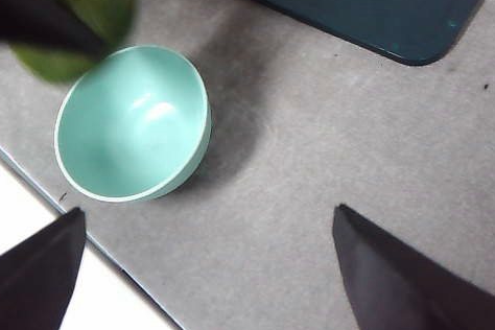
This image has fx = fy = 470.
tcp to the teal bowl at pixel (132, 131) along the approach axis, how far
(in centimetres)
About 25.3 cm
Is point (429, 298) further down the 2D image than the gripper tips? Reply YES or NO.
YES
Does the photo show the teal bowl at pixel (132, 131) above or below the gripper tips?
Above
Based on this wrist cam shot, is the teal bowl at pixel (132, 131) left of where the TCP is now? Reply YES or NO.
YES
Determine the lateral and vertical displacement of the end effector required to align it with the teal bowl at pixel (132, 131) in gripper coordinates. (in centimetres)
6.4 cm left and 8.7 cm down
